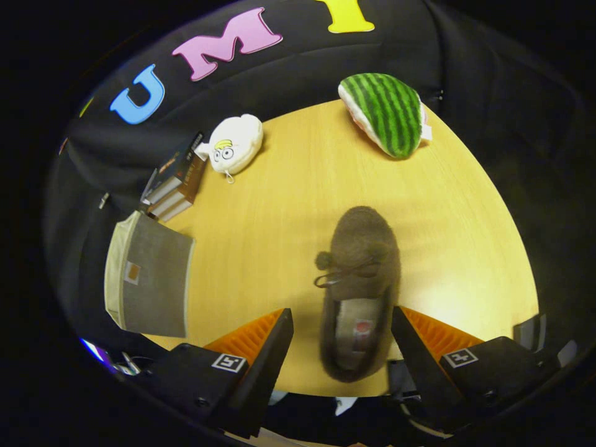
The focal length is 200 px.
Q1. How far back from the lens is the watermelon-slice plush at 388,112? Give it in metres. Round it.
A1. About 0.27 metres.

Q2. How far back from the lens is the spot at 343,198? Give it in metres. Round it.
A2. About 0.33 metres.

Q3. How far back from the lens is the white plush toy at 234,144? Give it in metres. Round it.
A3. About 0.45 metres.

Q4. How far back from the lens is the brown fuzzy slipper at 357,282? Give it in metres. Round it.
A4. About 0.19 metres.

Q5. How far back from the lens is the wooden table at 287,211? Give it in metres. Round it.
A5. About 0.37 metres.

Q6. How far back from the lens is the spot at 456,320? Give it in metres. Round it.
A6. About 0.17 metres.

